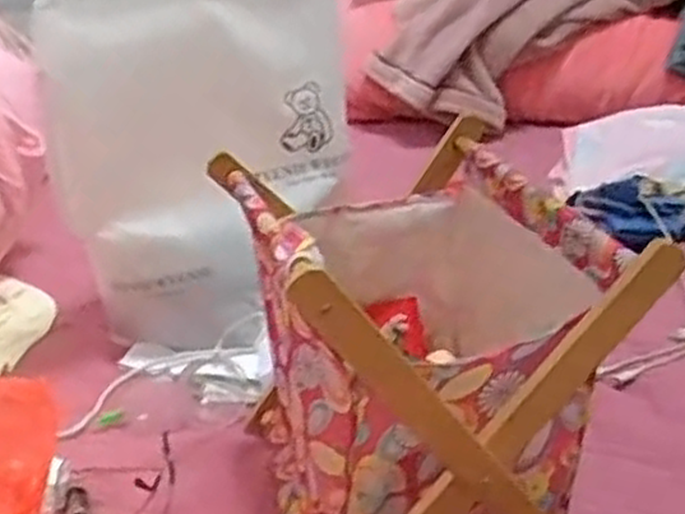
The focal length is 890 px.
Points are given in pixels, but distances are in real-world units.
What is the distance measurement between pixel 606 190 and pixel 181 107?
502 millimetres

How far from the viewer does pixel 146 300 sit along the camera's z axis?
84.6 centimetres

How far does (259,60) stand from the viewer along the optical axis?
2.734 ft

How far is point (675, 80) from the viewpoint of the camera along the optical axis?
1305 mm

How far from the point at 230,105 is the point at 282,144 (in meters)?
0.066

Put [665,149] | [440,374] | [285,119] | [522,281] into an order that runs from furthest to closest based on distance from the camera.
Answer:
[665,149] > [285,119] > [522,281] > [440,374]

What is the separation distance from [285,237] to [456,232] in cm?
23.3

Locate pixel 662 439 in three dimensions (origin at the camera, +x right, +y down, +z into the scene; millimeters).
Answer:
(245, 140, 689)

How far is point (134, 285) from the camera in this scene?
835 millimetres

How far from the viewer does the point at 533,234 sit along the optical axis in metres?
0.597

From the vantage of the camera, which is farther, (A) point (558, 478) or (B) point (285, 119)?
(B) point (285, 119)

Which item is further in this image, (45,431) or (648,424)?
(648,424)

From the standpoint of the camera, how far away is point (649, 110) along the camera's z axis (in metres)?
1.227

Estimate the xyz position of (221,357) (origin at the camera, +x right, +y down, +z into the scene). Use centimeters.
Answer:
(-11.2, 9.3, 82.6)

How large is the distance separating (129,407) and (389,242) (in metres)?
0.267

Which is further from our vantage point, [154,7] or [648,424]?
[154,7]

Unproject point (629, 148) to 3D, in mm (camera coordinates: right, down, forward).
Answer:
(375, -142, 1175)

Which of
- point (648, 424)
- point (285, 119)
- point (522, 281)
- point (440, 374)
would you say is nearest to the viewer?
point (440, 374)

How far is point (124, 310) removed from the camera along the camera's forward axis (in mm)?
859

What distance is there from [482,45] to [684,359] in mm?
787

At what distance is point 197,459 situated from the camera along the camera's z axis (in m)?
0.712

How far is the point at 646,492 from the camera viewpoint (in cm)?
63.3

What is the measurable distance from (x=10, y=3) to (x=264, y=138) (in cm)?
123.0
